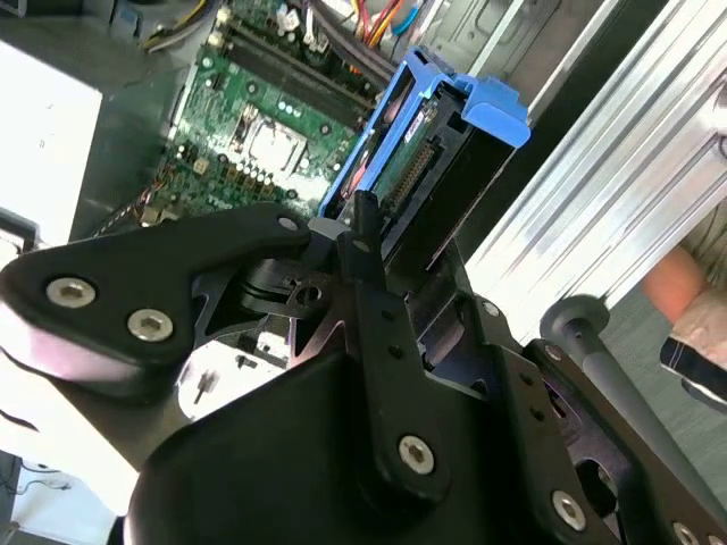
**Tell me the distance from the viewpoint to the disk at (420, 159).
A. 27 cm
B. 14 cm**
B

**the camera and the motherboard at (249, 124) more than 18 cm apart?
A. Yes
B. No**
A

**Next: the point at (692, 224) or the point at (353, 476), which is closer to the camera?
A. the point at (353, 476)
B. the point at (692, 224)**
A

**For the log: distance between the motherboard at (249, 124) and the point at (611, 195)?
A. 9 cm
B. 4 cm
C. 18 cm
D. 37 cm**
D

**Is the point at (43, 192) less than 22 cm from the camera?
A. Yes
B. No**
B

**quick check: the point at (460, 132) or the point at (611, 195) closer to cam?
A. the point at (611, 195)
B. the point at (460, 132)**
B

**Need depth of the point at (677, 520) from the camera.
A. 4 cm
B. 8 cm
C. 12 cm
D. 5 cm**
B

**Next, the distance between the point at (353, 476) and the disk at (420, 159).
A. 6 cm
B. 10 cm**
B

